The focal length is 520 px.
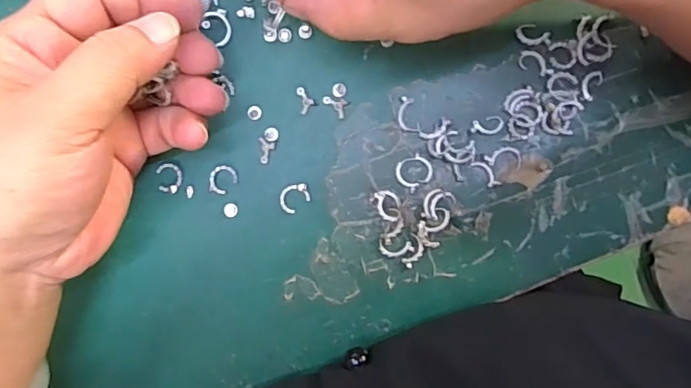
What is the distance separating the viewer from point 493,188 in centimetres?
23.3

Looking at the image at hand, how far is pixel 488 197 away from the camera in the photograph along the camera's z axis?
23.4 cm

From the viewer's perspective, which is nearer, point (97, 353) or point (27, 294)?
point (27, 294)

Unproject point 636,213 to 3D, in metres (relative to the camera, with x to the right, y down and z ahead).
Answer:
(0.124, 0.008, 0.240)

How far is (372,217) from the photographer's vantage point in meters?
0.23

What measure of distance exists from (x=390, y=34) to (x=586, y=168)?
11.3 cm

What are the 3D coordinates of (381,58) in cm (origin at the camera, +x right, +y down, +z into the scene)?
(1.5, -5.9, 23.0)

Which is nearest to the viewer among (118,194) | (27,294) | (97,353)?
(27,294)

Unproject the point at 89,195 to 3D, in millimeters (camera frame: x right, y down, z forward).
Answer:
(-81, 0, 158)

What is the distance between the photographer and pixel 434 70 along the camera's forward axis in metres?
0.23

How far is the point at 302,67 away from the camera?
22.9 cm

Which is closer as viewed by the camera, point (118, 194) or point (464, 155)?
point (118, 194)

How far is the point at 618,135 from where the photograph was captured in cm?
23.7

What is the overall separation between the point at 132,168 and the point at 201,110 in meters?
0.04

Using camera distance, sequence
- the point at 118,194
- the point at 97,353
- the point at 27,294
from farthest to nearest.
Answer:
the point at 97,353, the point at 118,194, the point at 27,294

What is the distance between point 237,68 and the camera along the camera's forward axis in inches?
8.94

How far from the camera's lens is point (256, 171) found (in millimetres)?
228

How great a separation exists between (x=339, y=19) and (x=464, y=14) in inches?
1.66

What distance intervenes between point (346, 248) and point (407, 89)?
75mm

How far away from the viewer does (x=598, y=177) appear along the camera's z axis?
238mm

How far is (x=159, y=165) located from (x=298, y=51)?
8.0 cm

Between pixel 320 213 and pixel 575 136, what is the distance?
113 mm
